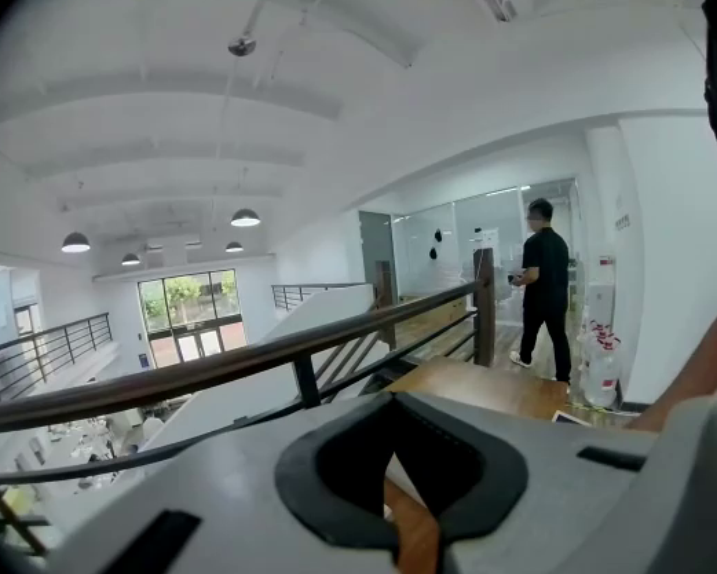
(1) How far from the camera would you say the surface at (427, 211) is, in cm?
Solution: Around 432 centimeters.
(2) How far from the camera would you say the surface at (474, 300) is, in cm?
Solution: Around 159 centimeters.
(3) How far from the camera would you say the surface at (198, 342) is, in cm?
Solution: Around 603 centimeters.
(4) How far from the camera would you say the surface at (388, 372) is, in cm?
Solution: Around 252 centimeters.
